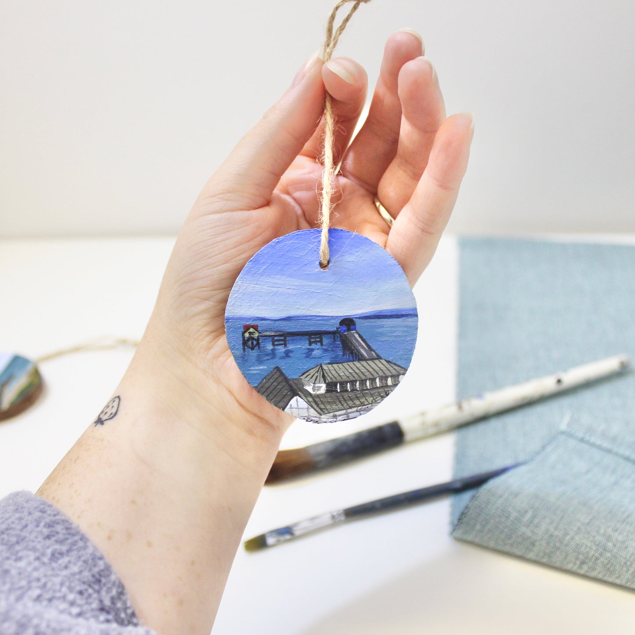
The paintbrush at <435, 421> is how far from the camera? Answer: 46.2 cm
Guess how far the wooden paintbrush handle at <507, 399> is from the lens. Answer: 47.3 cm
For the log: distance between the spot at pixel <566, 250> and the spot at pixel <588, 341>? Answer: 10.9 cm
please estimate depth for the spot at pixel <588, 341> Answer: 52.8 cm
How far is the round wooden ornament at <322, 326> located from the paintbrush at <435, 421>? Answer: 13.2 cm
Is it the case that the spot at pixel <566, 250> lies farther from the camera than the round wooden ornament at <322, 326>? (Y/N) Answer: Y
